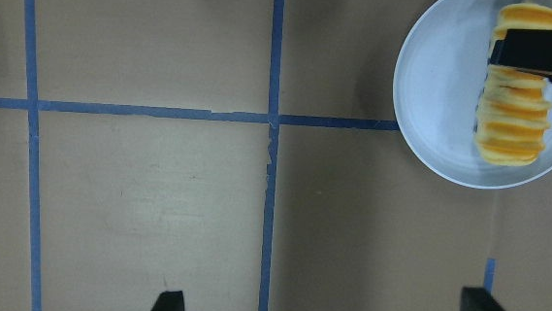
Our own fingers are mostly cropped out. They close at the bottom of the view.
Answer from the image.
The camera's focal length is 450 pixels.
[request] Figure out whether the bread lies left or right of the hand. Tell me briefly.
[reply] My answer: right.
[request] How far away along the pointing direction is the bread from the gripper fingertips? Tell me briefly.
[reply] 26.2 cm.
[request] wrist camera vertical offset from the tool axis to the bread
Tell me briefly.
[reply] Roughly 5.3 cm up.
